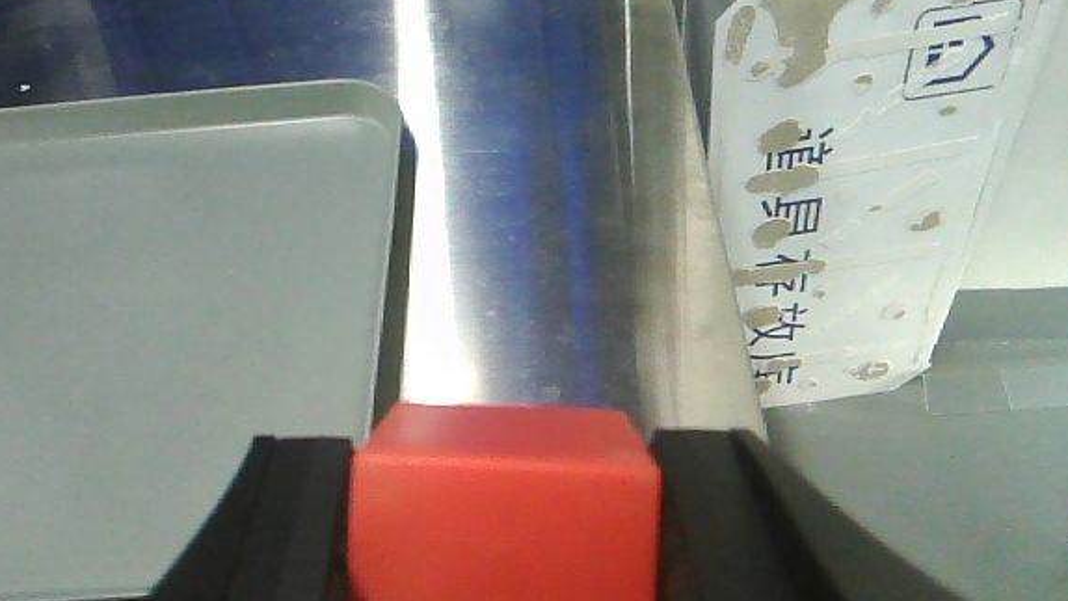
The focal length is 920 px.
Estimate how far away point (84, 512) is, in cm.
31.5
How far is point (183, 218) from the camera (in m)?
0.406
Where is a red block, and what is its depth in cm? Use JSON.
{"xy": [503, 542], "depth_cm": 9.4}
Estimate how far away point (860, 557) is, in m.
0.081
